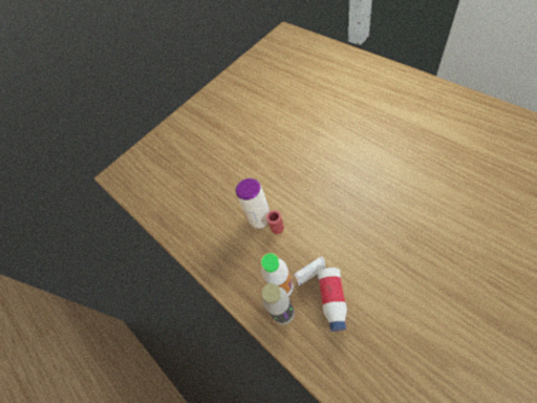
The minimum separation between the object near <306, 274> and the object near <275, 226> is 0.112 meters.
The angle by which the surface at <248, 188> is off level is 0 degrees.
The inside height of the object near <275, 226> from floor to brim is 0.053 meters.
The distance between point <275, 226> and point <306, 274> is 0.124 meters.
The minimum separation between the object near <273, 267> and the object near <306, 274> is 0.009 meters.
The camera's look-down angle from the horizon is 58 degrees.
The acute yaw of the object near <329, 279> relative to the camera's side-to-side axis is 86 degrees.
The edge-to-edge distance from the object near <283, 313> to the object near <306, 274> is 0.040 meters.
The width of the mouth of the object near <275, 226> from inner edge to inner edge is 0.023 meters.
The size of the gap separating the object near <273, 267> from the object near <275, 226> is 0.096 meters.
